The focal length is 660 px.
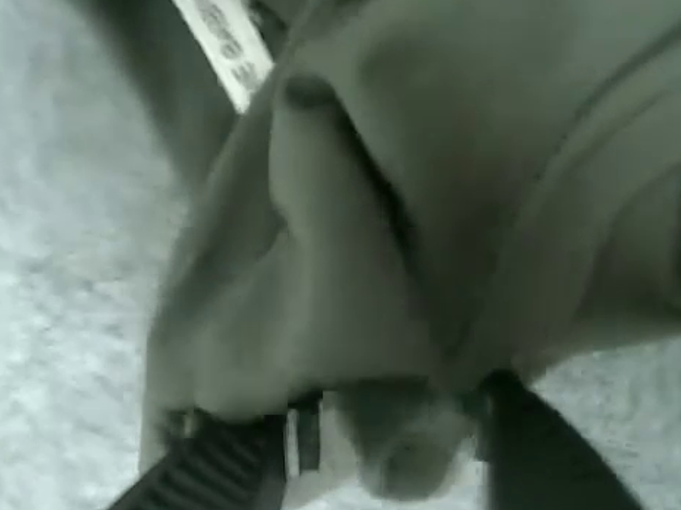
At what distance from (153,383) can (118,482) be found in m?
0.031

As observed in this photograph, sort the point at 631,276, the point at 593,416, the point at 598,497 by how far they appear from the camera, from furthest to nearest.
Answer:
the point at 593,416 → the point at 631,276 → the point at 598,497

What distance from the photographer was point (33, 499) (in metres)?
0.161

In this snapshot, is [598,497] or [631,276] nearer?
[598,497]

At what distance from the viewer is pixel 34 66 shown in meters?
0.128

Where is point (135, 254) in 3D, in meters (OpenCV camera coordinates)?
(-0.042, 0.000, 0.138)

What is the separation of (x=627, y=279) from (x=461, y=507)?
67 mm

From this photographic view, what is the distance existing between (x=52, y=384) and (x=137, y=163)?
0.056 meters

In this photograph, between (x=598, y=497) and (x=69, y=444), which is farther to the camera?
(x=69, y=444)

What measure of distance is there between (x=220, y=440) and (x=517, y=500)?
48mm

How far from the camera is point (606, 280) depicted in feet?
0.399

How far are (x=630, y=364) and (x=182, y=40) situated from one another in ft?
0.362

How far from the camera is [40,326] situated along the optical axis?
0.478 ft

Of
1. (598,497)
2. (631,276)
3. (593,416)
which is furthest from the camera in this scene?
(593,416)

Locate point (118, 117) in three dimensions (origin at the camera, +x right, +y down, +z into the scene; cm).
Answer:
(-4.3, -2.6, 13.0)

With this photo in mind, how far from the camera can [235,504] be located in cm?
9.4

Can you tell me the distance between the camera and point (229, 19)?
0.400 ft

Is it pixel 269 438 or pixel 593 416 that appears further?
pixel 593 416

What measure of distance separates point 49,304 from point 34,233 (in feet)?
0.052

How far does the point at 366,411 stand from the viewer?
4.59 inches

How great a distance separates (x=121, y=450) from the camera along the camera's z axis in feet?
0.506

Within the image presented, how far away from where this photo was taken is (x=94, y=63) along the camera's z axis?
127mm

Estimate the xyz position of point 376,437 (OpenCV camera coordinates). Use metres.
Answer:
(0.006, 0.031, 0.111)
